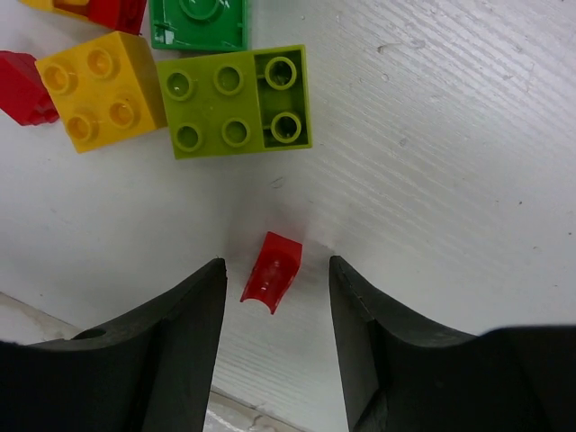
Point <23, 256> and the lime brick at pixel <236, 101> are 5 inches apart.
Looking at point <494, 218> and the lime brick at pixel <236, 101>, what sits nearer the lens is the lime brick at pixel <236, 101>.
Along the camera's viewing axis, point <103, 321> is 7 inches out.
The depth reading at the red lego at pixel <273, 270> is 6 inches.
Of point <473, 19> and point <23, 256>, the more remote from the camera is point <23, 256>.
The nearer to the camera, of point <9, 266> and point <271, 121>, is point <271, 121>.
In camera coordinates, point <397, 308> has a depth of 4 inches.
